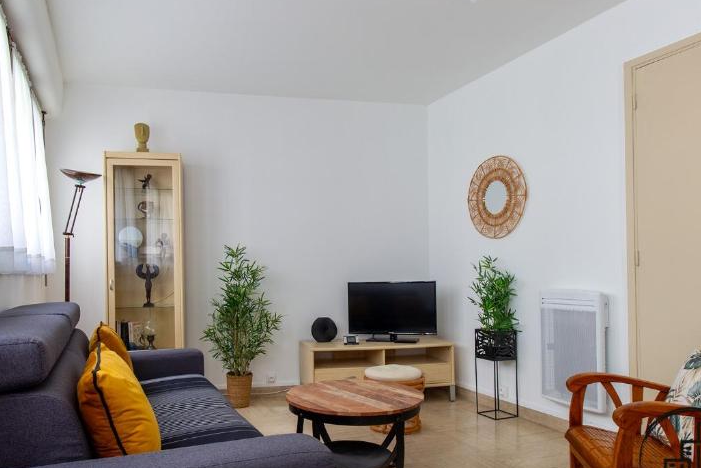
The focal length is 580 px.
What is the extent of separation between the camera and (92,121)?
481cm

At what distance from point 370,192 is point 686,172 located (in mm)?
2801

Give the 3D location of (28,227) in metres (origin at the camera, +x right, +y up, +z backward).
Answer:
(-1.73, 0.04, -3.00)

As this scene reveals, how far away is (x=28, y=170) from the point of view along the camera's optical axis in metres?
3.15

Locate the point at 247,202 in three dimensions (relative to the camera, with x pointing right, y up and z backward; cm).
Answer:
(-93, 28, -519)

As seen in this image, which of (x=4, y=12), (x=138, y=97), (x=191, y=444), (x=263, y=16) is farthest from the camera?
(x=138, y=97)

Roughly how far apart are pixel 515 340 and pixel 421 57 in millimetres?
2242

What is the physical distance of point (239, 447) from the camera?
4.78ft

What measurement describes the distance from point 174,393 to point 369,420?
95 cm

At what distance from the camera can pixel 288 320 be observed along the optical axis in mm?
5235

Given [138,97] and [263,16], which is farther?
[138,97]

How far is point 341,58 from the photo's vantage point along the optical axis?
446 centimetres

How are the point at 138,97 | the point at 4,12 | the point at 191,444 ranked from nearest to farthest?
the point at 191,444, the point at 4,12, the point at 138,97

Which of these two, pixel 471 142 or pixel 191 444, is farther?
pixel 471 142

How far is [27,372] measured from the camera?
1.37m

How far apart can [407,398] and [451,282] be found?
2.49 meters

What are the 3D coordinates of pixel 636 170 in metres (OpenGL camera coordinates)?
(1.67, 0.36, -3.60)

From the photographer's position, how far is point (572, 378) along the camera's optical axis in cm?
274

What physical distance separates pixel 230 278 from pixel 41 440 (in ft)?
12.0

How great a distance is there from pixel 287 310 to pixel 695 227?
3199 millimetres

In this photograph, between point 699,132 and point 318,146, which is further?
point 318,146

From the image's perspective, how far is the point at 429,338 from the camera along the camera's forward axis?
5.24m

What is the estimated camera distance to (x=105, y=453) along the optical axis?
4.94 ft
